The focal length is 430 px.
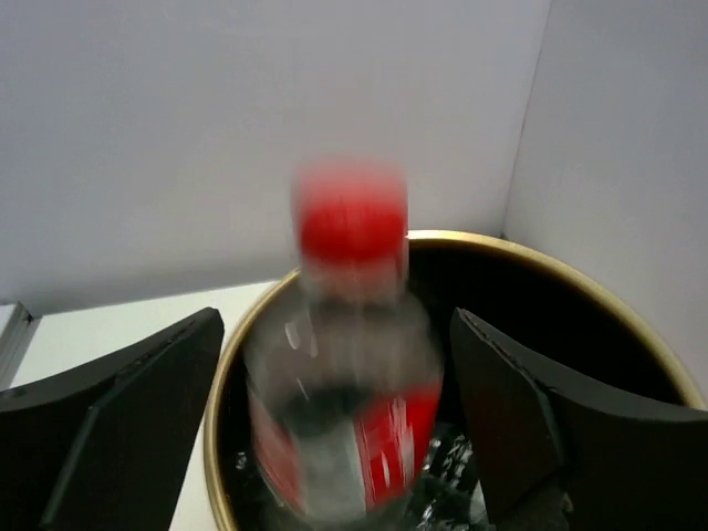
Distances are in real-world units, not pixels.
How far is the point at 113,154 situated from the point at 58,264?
0.649ft

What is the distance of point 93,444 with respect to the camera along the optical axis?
0.08 metres

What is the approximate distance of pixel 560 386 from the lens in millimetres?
83

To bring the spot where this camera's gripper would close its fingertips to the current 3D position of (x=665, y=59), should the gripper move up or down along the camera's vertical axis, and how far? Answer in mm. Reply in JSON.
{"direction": "up", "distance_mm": 197}

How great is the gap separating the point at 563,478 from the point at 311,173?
543mm

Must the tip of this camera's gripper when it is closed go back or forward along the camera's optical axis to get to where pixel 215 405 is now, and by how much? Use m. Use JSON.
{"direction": "forward", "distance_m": 0.049}

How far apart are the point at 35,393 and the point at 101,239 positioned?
0.58m

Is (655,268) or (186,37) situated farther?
(186,37)

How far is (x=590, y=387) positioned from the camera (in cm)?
8.3

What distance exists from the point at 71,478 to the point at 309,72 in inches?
19.62

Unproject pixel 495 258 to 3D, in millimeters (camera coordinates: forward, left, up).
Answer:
(268, -87, 9)

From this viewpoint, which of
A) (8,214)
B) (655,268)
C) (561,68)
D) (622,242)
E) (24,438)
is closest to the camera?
(24,438)

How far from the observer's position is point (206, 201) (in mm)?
576

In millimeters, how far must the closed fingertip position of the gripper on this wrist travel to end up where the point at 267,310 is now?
103

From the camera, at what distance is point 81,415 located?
75 millimetres

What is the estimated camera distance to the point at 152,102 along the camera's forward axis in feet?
1.58

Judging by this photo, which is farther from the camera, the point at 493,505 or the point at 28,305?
the point at 28,305

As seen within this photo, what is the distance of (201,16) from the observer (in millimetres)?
437

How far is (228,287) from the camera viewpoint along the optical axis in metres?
0.64

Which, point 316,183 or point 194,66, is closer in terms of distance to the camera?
point 194,66

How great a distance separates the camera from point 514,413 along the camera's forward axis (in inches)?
3.69

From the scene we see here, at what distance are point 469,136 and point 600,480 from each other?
0.58 meters

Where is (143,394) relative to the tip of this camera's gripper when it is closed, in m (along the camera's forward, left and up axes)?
(-0.053, 0.041, -0.011)

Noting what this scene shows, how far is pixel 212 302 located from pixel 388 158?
315mm

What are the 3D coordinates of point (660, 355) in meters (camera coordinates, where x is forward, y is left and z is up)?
(0.198, -0.142, -0.039)

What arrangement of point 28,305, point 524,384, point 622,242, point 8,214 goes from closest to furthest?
1. point 524,384
2. point 622,242
3. point 8,214
4. point 28,305

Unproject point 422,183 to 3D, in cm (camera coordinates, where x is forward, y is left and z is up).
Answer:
(62.7, -9.8, 12.9)
